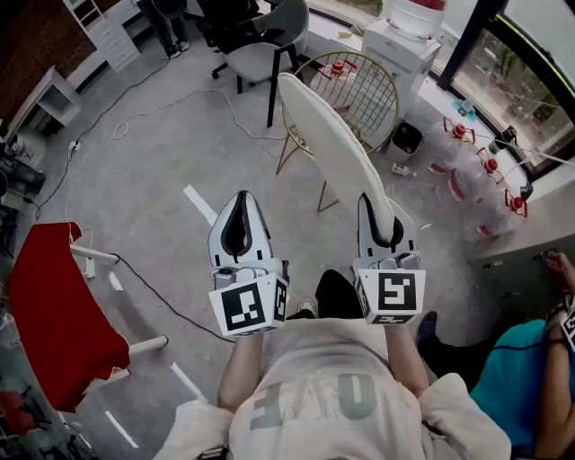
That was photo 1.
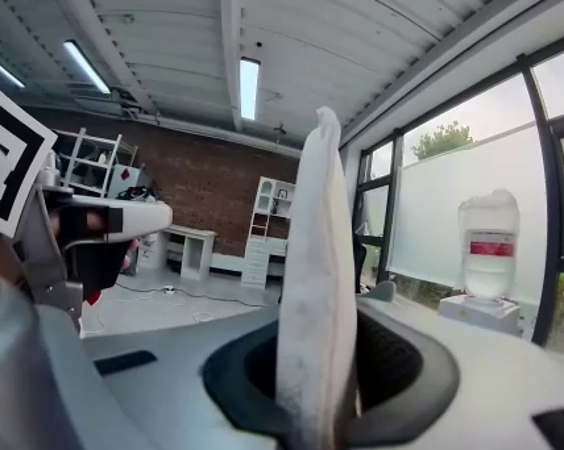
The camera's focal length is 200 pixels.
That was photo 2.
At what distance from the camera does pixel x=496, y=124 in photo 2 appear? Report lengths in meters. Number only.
0.82
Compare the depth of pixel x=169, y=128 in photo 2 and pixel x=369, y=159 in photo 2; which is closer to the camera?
pixel x=369, y=159 in photo 2
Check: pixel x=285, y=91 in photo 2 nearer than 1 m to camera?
no
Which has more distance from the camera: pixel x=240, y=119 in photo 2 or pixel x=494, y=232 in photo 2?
pixel x=240, y=119 in photo 2
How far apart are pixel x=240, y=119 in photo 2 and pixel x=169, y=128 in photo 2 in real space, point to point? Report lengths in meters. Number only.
1.51
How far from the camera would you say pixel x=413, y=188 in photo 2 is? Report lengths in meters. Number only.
1.82
